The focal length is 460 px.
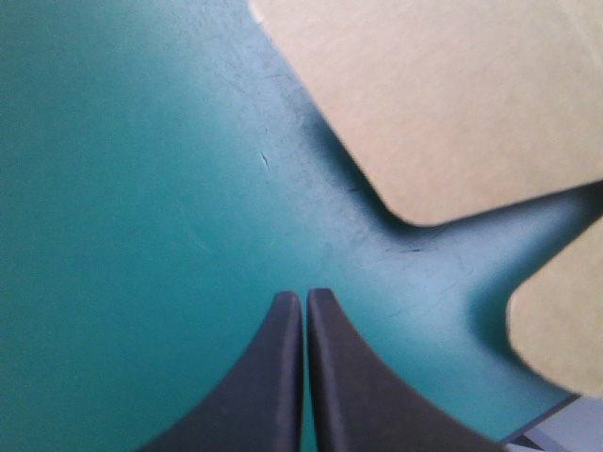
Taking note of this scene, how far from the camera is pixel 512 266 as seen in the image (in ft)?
0.69

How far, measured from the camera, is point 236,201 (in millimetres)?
234

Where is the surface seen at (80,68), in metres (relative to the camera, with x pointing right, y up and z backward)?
(-0.120, 0.075, -0.260)

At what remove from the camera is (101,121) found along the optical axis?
25.2 cm

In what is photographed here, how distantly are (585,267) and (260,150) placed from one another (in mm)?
155

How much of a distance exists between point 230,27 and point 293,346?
207 millimetres

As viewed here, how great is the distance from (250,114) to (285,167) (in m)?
0.03

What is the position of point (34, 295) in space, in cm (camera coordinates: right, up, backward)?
(-13.4, -4.7, -24.0)

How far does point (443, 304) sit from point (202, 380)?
0.384 feet

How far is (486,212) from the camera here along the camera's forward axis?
0.22 m

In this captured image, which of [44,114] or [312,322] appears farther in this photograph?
[44,114]

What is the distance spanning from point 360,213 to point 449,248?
44mm

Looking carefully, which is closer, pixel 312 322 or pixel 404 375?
pixel 312 322

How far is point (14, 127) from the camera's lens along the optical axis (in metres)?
0.26

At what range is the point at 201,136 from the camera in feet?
0.80

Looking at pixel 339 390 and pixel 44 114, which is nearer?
pixel 339 390

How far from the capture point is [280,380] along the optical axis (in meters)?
0.08

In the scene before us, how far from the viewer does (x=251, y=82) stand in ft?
0.80

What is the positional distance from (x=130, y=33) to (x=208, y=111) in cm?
6.6

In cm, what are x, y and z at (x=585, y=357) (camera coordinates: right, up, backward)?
(11.7, -6.3, -19.1)

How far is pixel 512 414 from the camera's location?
0.20 m
